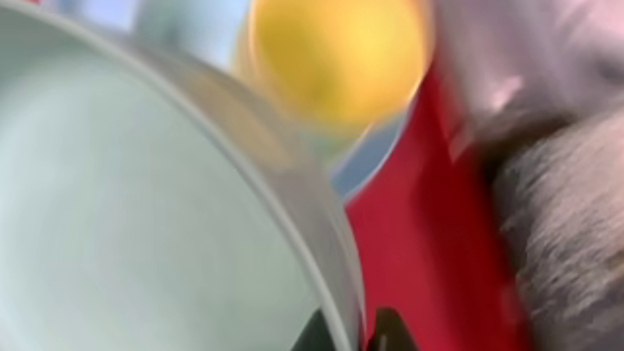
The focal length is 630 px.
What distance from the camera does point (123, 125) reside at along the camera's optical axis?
122mm

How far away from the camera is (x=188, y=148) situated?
12.2 centimetres

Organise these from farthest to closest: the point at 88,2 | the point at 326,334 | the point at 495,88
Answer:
1. the point at 495,88
2. the point at 88,2
3. the point at 326,334

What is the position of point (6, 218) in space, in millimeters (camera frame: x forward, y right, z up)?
(128, -59, -8)

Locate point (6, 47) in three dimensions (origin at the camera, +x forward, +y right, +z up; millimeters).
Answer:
(116, -55, 23)

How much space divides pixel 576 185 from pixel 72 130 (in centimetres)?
30.2

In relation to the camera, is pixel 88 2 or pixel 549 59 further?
pixel 549 59

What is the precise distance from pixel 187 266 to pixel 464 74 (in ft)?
0.789

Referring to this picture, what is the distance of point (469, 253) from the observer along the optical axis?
1.096 feet

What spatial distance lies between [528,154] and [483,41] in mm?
67

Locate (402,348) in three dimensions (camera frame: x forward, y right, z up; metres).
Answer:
(0.079, 0.011, -0.021)

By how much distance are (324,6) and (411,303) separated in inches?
6.56

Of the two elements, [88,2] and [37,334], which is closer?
[37,334]

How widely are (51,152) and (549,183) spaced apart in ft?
0.946

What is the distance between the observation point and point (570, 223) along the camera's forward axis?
35.0 centimetres

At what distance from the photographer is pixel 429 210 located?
32.9 centimetres

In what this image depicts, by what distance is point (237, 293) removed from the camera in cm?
12.8

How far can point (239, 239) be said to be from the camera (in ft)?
0.411

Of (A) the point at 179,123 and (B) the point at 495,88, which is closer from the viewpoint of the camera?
(A) the point at 179,123

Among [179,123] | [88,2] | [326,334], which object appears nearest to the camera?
[326,334]

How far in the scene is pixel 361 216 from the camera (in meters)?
0.320

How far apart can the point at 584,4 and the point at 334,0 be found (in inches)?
7.47

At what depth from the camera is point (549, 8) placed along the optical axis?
13.41 inches
